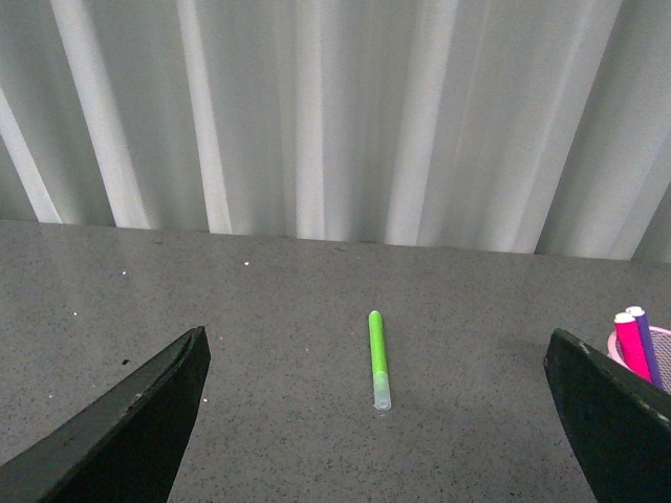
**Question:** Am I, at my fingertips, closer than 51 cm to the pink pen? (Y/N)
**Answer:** Y.

